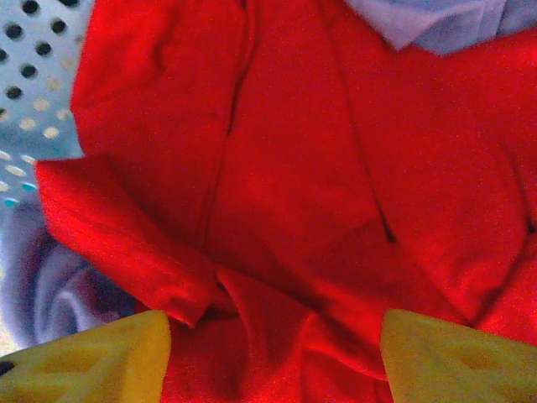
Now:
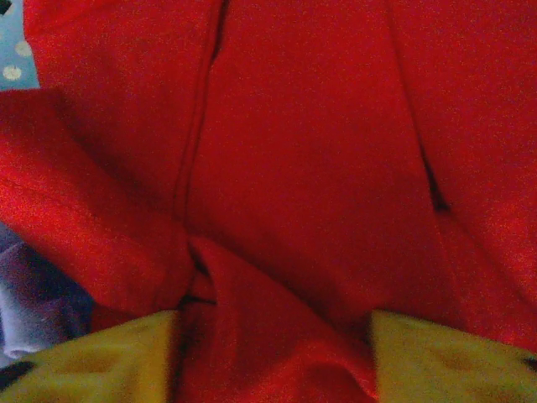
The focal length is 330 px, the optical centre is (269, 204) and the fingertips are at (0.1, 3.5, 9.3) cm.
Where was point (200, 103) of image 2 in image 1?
[217, 168]
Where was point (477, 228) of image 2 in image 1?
[414, 252]
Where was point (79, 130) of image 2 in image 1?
[126, 184]
